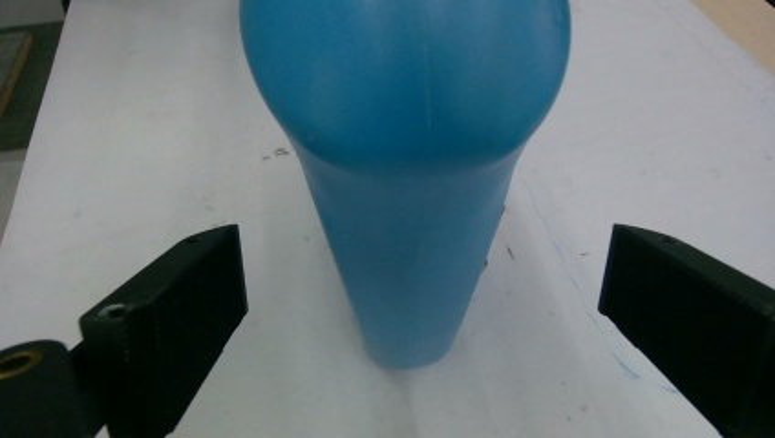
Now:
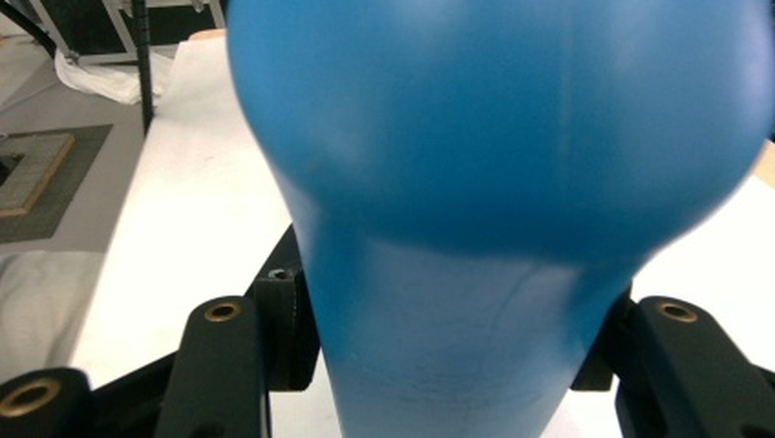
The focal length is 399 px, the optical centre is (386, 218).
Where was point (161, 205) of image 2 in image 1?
[82, 107]
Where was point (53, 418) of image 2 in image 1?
on the gripper
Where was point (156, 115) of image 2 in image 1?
[71, 0]
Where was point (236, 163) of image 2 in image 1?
[165, 56]
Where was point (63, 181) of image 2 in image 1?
[29, 87]
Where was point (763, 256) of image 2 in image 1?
[739, 149]
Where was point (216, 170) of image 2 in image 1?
[142, 66]
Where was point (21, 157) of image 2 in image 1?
out of view
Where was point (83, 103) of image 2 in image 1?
out of view
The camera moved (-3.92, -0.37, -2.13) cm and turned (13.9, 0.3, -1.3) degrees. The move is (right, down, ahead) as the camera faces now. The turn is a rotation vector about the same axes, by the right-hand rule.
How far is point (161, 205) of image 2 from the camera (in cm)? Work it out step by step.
In image 1: (82, 107)
Lens distortion: small
Without the rotation = (82, 107) rotated by (-13.9, -0.3, 1.3) degrees = (92, 200)
Disparity in x = 92 − 161 = -69 px
Pixels from centre = 92 − 386 = -294 px
Depth = (focal length × move right − pixels from centre × move ahead) ÷ disparity = (399 × (-3.92) − (-294) × (-2.13)) ÷ (-69) = (-1564.08 − 626.22) ÷ (-69) = -2190.3 ÷ (-69) = 31.7 cm
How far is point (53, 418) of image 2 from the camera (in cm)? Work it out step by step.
In image 1: it moves with the camera, so can't triangulate
Estimated depth ≈ 4.9 cm
